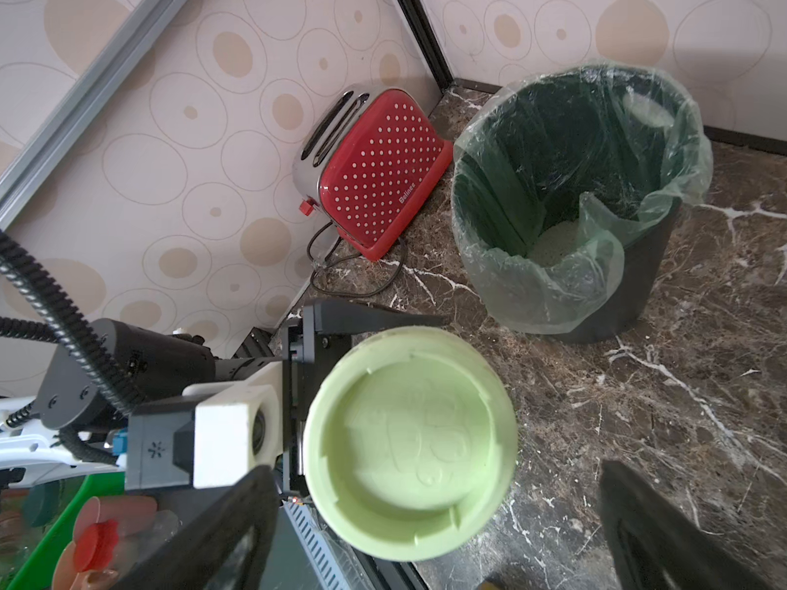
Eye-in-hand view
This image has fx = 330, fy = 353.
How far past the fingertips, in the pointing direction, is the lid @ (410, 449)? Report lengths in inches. 1 inch
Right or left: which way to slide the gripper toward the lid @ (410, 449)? left
